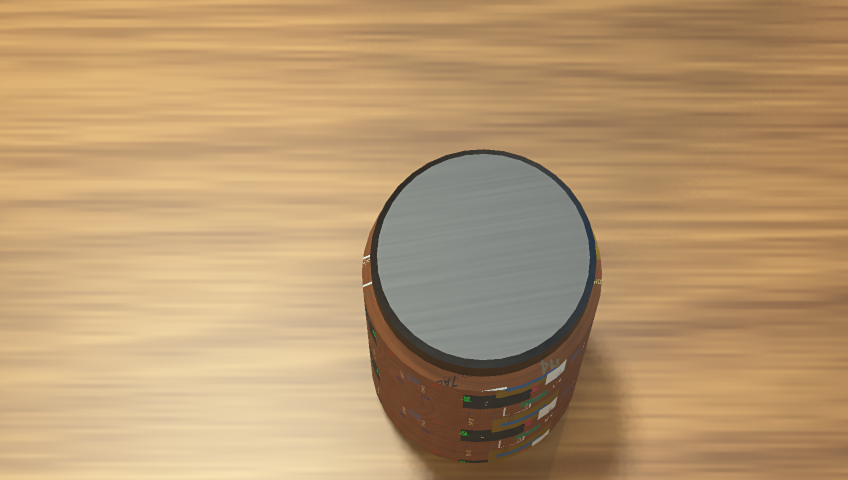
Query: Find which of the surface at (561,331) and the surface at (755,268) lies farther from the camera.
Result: surface at (755,268)
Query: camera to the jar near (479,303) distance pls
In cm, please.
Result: 70.5
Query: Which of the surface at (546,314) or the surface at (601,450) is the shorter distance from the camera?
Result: surface at (546,314)
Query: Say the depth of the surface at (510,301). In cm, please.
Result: 70.5
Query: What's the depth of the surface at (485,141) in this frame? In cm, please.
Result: 86.9
